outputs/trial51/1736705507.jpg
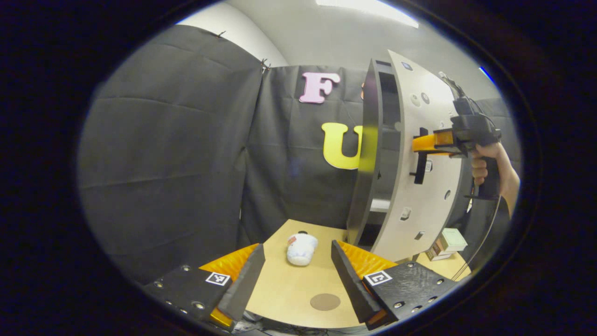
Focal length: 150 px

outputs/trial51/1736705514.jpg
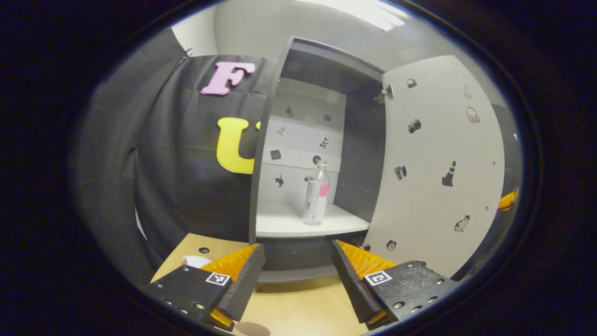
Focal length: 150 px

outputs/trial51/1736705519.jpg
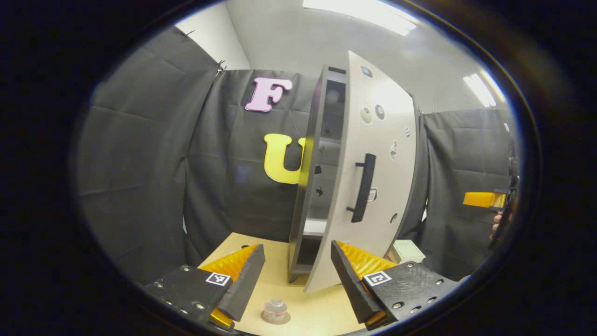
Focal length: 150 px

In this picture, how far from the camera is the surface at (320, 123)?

41.0 centimetres

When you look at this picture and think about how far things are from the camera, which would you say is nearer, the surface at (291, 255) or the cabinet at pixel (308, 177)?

the cabinet at pixel (308, 177)

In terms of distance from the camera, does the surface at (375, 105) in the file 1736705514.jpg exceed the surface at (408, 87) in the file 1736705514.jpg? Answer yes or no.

yes

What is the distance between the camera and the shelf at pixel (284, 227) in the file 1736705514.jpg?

37.1 centimetres

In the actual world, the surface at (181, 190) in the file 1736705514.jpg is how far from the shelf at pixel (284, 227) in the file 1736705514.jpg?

63.2 centimetres

